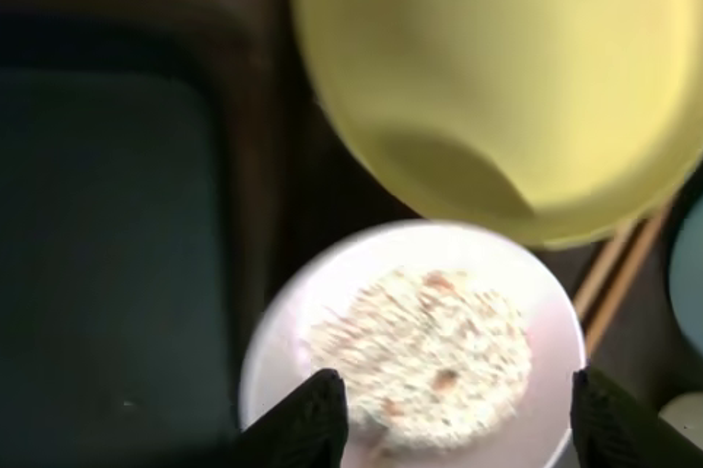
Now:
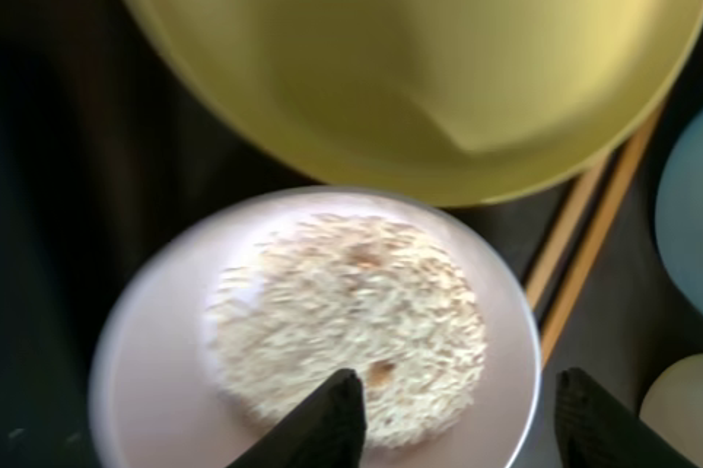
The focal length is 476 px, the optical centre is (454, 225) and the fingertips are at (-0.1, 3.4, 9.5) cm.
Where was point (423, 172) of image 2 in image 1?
[496, 217]
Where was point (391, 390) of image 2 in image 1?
[451, 395]
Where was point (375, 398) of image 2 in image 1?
[435, 401]
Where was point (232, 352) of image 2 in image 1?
[320, 350]
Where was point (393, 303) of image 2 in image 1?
[459, 322]
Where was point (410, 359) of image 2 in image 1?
[470, 370]
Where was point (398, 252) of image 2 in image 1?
[467, 279]
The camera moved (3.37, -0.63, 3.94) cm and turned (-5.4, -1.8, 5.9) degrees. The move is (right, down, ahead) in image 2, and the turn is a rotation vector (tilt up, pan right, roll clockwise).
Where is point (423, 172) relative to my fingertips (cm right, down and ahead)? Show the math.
Match in image 1: (496, 217)
Lens distortion: small
With the camera's turn undone = (496, 217) rotated by (5.4, 1.8, -5.9) degrees = (508, 167)
Shift in x = 508 - 423 = 85 px
Pixels from centre = 508 - 454 = 54 px
Depth = (focal length * move right - pixels from centre * move ahead) / shift = (476 * 3.37 - 54 * 3.94) / 85 = (1604.12 - 212.76) / 85 = 1391.36 / 85 = 16.4 cm
Right of the camera = (x - centre x) * depth / focal length = (423 - 454) * 16.4 / 476 = -1.1 cm
Down from the camera = (y - centre y) * depth / focal length = (172 - 225) * 16.4 / 476 = -1.8 cm
From the fingertips = (right, down, depth) - fingertips = (-1.1, -1.8, 16.4) - (-0.1, 3.4, 9.5) = (-1.0, -5.2, 6.9) cm
Would the fingertips close on that exact spot? no
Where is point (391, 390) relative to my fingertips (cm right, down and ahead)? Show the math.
Match in image 1: (451, 395)
Lens distortion: small
With the camera's turn undone = (451, 395) rotated by (5.4, 1.8, -5.9) degrees = (481, 345)
Shift in x = 481 - 391 = 90 px
Pixels from centre = 481 - 454 = 27 px
Depth = (focal length * move right - pixels from centre * move ahead) / shift = (476 * 3.37 - 27 * 3.94) / 90 = (1604.12 - 106.38) / 90 = 1497.74 / 90 = 16.6 cm
Right of the camera = (x - centre x) * depth / focal length = (391 - 454) * 16.6 / 476 = -2.2 cm
Down from the camera = (y - centre y) * depth / focal length = (390 - 225) * 16.6 / 476 = 5.8 cm
From the fingertips = (right, down, depth) - fingertips = (-2.2, 5.8, 16.6) - (-0.1, 3.4, 9.5) = (-2.1, 2.4, 7.1) cm
Would the fingertips close on that exact spot? no
